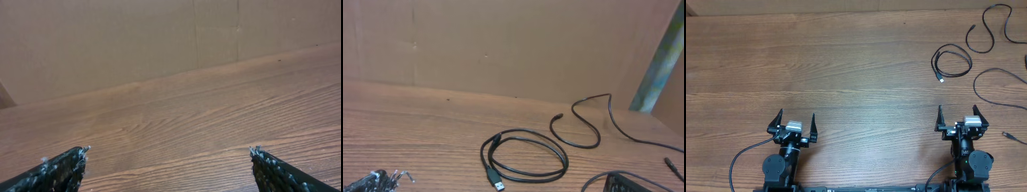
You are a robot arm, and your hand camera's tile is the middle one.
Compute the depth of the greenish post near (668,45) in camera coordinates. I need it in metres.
Roughly 0.635 m from the viewpoint.
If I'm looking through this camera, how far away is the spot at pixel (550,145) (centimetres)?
About 44.3 cm.
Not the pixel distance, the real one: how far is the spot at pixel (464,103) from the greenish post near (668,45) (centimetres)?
Roughly 59.5 cm.
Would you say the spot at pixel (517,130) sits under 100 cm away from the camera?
Yes
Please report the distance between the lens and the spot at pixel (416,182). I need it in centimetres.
Depth: 30.4 cm.
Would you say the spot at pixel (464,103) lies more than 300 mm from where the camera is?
Yes
